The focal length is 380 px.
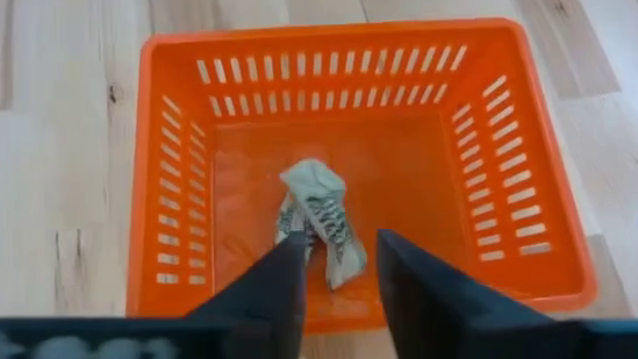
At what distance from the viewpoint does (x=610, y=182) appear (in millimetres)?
198

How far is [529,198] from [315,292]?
9.6cm

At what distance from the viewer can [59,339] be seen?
0.110 feet

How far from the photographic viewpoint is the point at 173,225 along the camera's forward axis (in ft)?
0.479

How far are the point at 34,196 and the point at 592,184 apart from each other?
28.4 centimetres

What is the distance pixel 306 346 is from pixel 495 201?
10.6 cm

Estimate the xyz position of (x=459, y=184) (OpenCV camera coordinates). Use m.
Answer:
(0.070, 0.002, 0.189)

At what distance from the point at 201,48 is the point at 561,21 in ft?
0.698

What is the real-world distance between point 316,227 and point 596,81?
0.611ft

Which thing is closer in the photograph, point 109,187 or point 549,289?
point 549,289

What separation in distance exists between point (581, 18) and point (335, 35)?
17.6 cm

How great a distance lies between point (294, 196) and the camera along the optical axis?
16.0cm

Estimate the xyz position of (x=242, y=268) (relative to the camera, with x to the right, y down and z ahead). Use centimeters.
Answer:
(-3.6, 4.1, 17.3)

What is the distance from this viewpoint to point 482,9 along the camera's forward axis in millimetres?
228

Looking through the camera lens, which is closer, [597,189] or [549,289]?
[549,289]

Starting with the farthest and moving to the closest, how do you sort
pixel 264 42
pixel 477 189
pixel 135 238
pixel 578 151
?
1. pixel 578 151
2. pixel 477 189
3. pixel 264 42
4. pixel 135 238

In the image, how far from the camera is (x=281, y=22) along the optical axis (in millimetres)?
219

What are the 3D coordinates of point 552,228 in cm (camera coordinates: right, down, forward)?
(8.5, 1.8, 13.8)

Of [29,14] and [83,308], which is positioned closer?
[83,308]

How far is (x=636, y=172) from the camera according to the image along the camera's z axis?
20.1 centimetres

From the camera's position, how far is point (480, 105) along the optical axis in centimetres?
17.4

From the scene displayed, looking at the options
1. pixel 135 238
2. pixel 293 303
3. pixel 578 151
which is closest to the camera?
pixel 293 303

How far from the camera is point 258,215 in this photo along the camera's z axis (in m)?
0.182
